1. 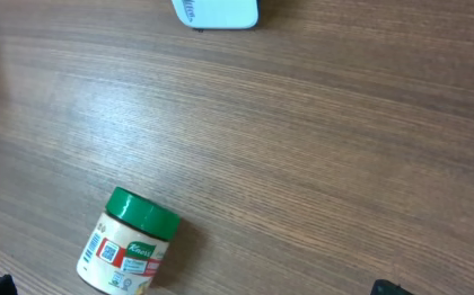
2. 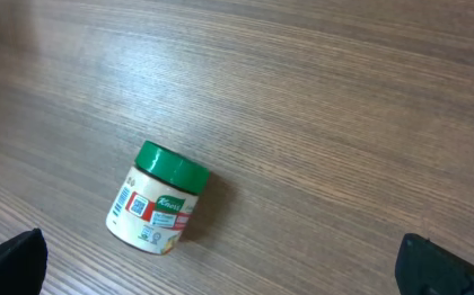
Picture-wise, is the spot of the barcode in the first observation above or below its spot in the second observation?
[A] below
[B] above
A
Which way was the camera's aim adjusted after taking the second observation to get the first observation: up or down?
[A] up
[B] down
A
